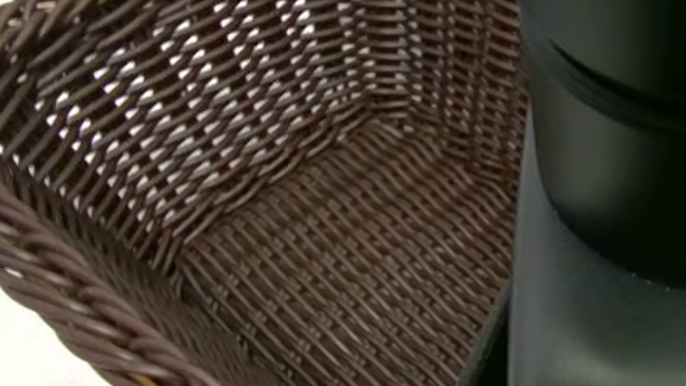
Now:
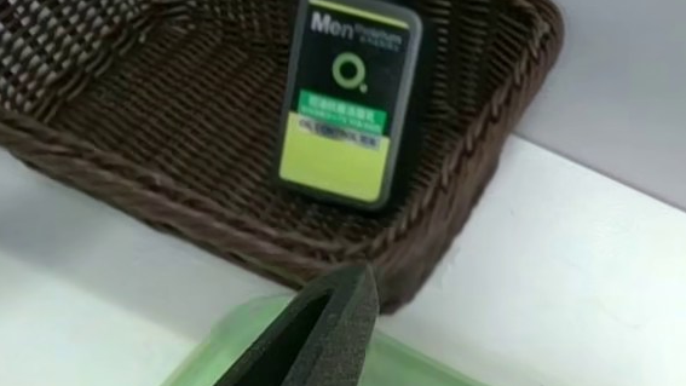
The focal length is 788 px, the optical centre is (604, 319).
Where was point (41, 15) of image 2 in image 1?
[218, 96]
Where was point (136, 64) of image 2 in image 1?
[325, 172]
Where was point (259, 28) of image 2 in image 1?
[498, 148]
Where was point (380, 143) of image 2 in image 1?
out of view
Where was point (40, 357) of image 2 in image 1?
out of view
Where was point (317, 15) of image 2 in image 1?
hidden
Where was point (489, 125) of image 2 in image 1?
out of view
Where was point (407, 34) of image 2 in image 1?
out of view
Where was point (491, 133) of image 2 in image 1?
out of view
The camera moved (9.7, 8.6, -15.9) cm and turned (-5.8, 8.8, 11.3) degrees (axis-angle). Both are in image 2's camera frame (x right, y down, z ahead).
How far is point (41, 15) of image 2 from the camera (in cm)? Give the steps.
Same point in image 1: (218, 96)
Lens distortion: too large to triangulate
Depth by eye: about 42.1 cm
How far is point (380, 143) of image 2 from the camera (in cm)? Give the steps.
Same point in image 1: out of view, so can't triangulate
Depth by eye: about 39.0 cm
